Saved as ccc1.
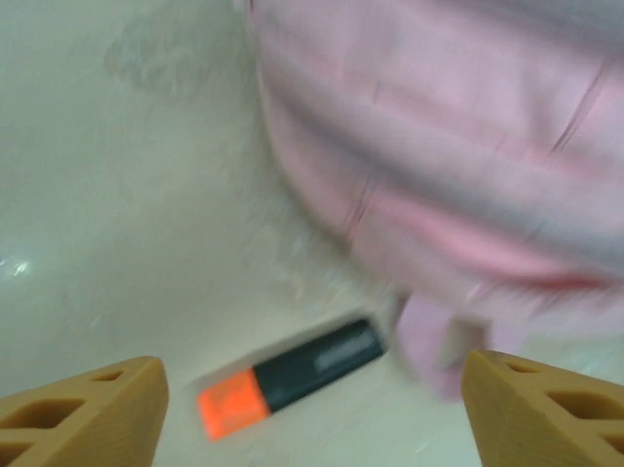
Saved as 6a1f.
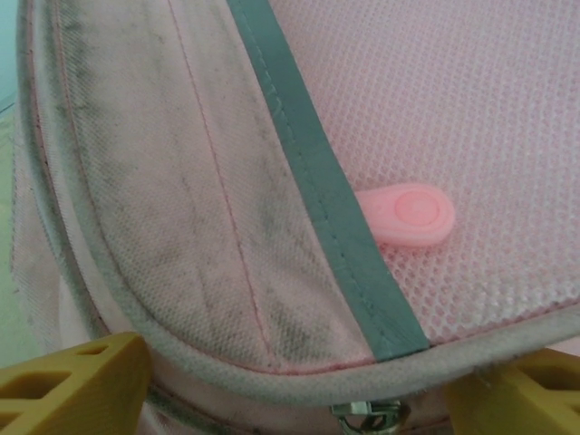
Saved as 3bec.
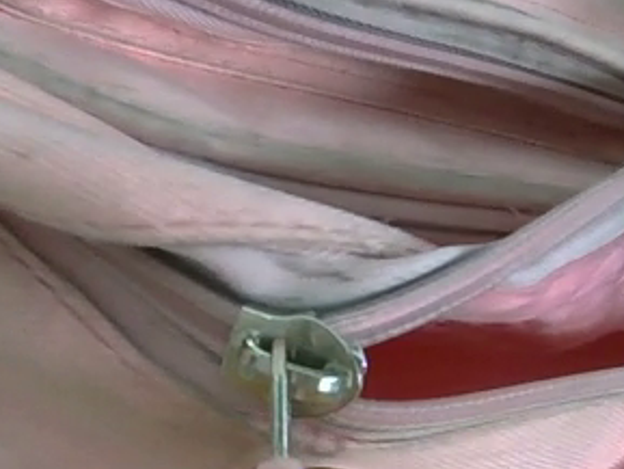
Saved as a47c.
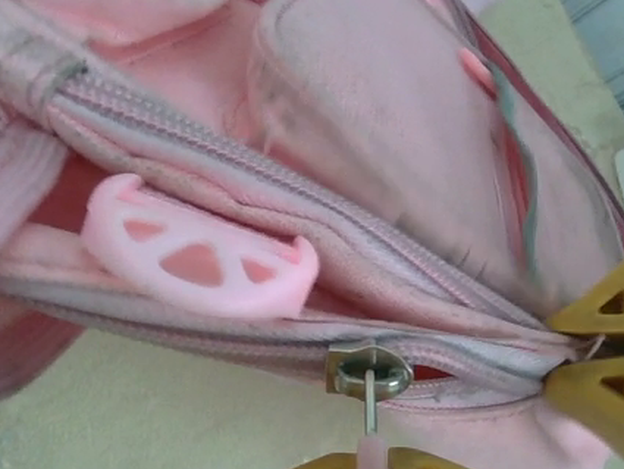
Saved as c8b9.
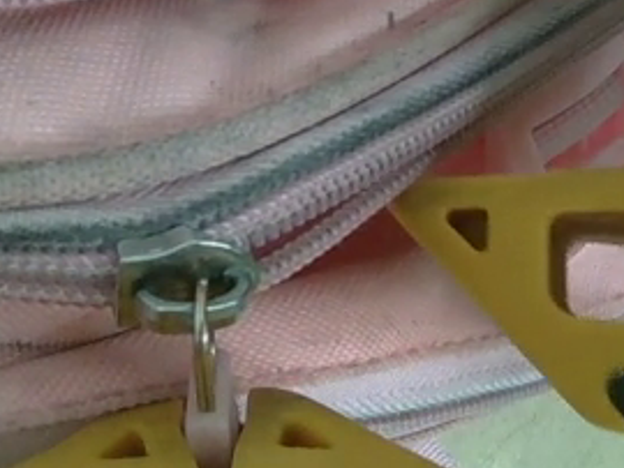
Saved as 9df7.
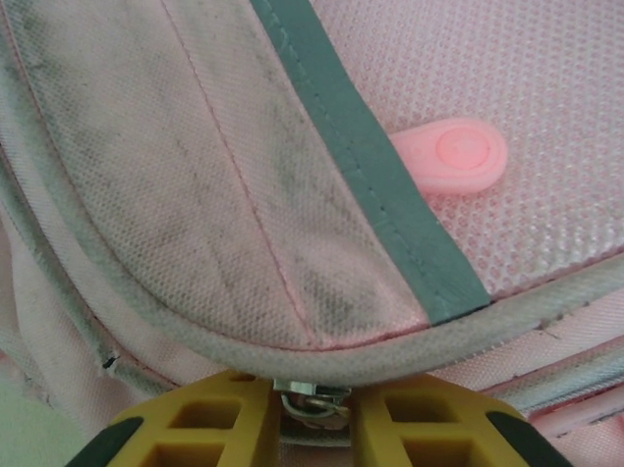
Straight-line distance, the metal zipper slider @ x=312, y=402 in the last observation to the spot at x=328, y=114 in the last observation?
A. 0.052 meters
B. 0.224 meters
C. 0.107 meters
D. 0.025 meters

A

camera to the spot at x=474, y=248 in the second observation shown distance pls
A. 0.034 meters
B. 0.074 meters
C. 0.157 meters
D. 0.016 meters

B

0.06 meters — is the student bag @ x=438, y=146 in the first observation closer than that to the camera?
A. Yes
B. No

B

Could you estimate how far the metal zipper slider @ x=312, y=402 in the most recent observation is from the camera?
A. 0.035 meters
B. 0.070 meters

B

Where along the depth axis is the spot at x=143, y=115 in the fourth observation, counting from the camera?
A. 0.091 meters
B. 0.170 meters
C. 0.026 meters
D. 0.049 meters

A

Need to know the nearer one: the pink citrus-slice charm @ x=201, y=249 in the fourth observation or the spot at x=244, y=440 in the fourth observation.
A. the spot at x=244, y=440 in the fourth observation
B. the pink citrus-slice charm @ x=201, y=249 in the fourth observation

B

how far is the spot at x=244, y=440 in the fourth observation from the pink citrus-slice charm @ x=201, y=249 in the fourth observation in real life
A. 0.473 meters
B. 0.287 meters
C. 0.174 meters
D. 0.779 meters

C

